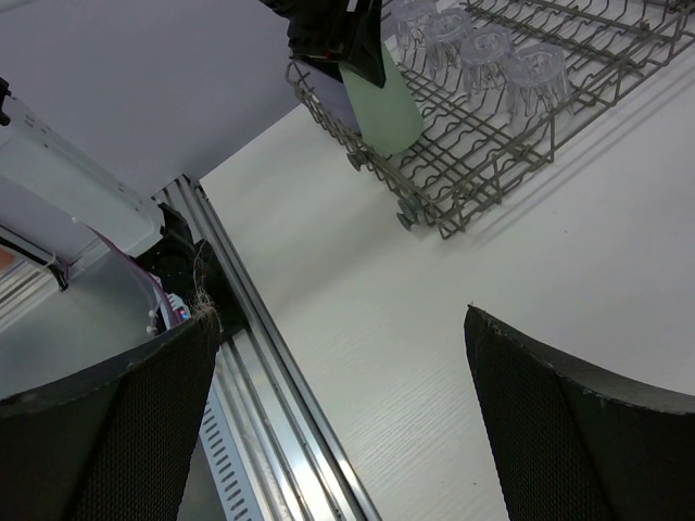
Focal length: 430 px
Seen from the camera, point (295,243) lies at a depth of 0.626 m.
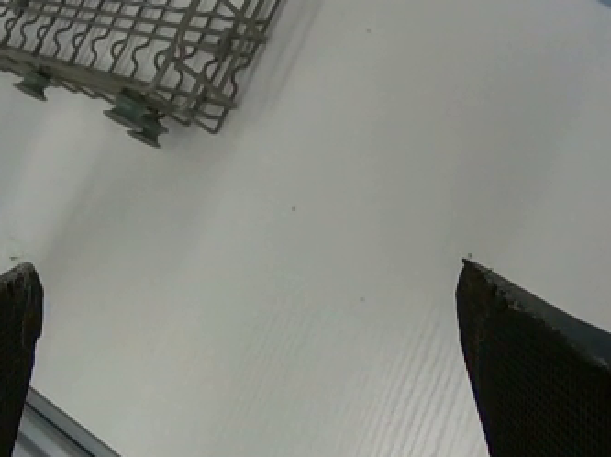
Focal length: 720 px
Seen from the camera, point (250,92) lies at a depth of 0.541 m.
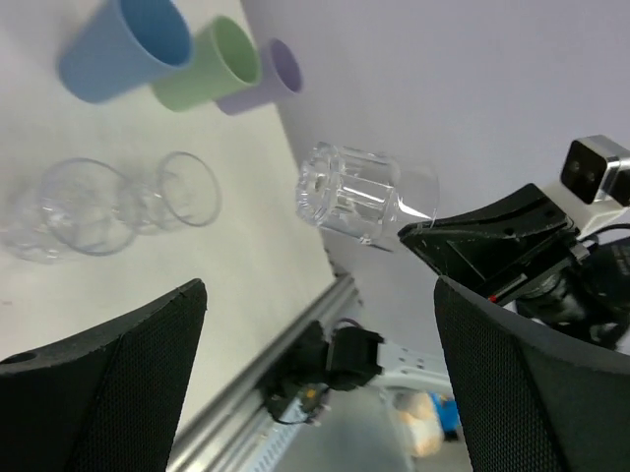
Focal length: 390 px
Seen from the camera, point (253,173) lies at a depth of 0.660 m.
